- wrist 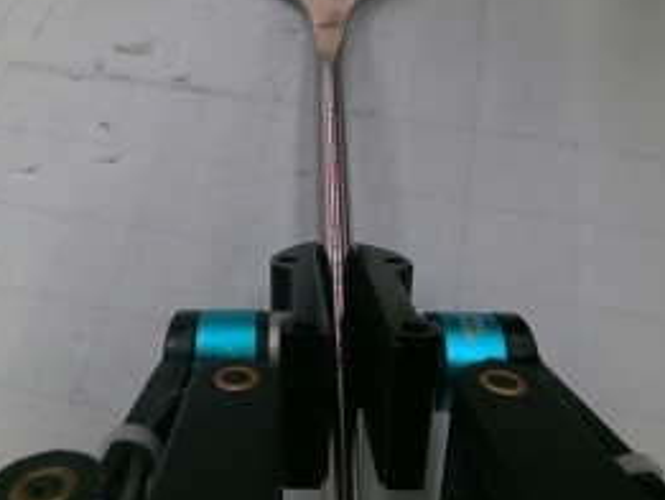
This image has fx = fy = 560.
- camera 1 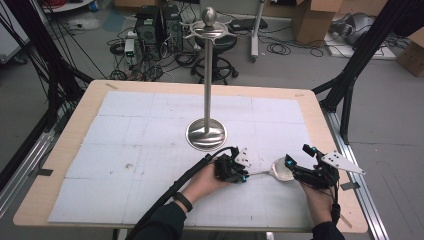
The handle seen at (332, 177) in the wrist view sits 127 mm from the camera.
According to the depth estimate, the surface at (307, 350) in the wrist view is 72 mm from the camera.
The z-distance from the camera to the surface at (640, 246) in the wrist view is 126 mm.
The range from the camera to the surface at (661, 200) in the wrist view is 131 mm.
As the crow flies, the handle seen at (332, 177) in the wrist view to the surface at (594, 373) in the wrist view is 67 mm.
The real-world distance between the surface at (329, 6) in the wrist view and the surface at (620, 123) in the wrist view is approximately 77 mm.
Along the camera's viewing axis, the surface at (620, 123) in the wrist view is 140 mm out.
